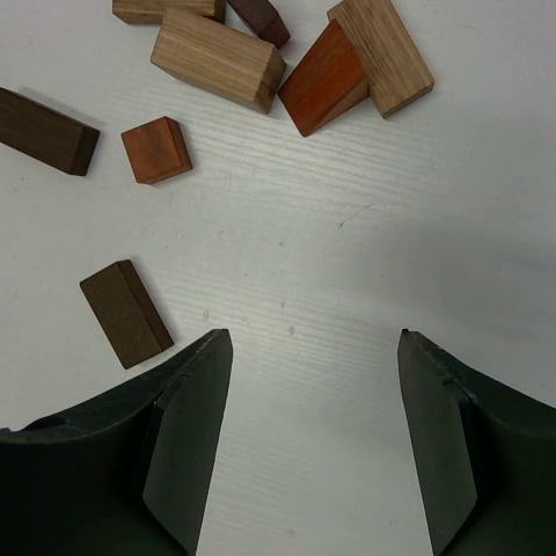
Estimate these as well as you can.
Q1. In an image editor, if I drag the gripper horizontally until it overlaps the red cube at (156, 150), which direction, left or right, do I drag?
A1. left

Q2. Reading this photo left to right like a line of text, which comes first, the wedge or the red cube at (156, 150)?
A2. the red cube

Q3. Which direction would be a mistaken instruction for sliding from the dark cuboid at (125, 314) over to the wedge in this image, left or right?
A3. left

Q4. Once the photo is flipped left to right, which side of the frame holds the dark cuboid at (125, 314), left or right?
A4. right

